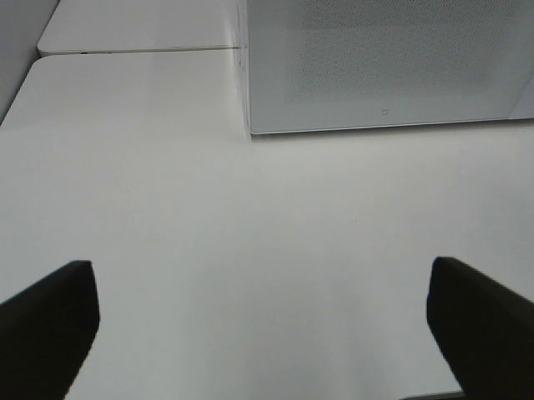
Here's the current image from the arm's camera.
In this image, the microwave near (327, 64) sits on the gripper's right.
